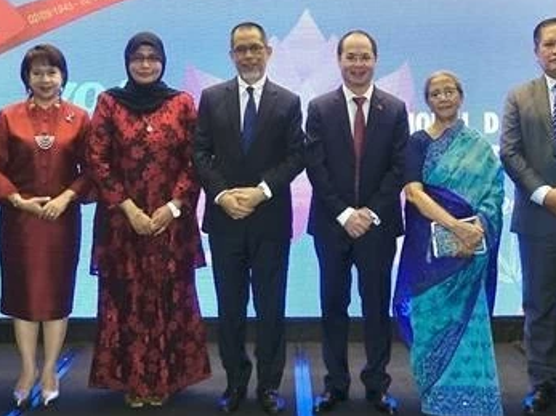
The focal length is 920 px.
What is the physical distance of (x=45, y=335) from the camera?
11.9ft

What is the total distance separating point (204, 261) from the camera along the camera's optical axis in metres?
3.64

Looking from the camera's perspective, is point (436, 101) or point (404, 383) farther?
point (404, 383)

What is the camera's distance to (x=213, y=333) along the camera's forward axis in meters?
5.01

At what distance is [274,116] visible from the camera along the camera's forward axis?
11.3 ft

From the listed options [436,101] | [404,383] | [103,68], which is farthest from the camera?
[103,68]

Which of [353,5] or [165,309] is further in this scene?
[353,5]

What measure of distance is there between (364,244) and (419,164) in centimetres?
36

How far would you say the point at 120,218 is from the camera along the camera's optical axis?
3.50 metres

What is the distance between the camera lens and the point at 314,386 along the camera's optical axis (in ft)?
12.9

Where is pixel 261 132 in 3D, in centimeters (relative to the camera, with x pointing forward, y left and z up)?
(343, 6, 29)

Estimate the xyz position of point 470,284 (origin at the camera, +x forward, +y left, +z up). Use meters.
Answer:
(3.36, -0.69, -0.27)

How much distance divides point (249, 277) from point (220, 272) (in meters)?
0.12

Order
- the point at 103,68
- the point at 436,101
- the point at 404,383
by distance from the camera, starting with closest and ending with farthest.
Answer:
the point at 436,101 < the point at 404,383 < the point at 103,68

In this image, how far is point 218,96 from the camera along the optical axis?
137 inches

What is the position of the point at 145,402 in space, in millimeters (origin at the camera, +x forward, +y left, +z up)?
(3526, 511, -747)

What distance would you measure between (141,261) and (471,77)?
2264mm

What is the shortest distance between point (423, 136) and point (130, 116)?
1.10 metres

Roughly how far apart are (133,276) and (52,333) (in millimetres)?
423

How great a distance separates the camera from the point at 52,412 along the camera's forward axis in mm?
3447

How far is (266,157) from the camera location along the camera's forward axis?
11.3 ft

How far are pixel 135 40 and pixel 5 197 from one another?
0.77 m

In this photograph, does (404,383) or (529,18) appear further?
(529,18)
